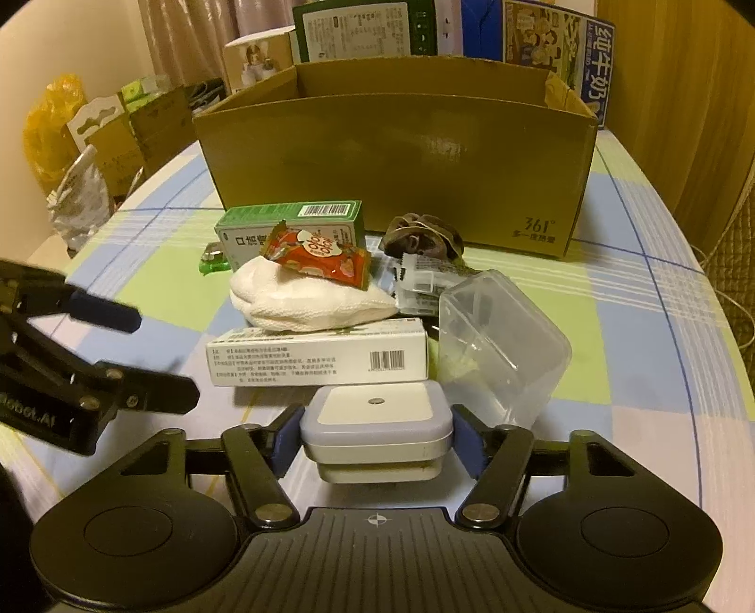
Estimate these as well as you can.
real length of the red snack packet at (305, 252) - 7 centimeters.
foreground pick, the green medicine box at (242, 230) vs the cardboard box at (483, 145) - The cardboard box.
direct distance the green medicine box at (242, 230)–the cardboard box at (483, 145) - 19 centimeters.
